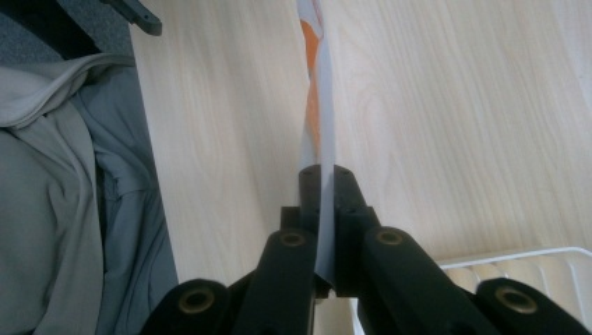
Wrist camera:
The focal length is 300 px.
front-most of the spot at (317, 208), the spot at (243, 45) = spot at (317, 208)
the spot at (264, 80) → the spot at (194, 110) length (cm) = 8.8
the spot at (317, 208) to the spot at (53, 152) dist (cm) = 41.8
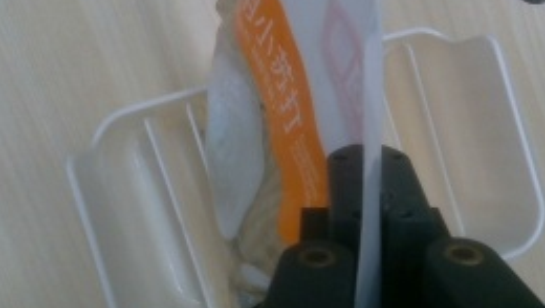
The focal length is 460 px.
the spot at (160, 166) → the spot at (411, 11) length (cm) = 21.3
the spot at (57, 120) to the spot at (28, 7) dist (cm) = 7.4
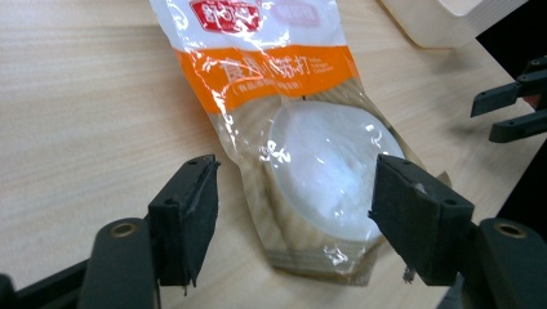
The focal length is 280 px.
the spot at (294, 290) → the spot at (400, 53) length (cm) = 29.3
the spot at (80, 210) to the spot at (142, 166) dist (cm) = 3.0
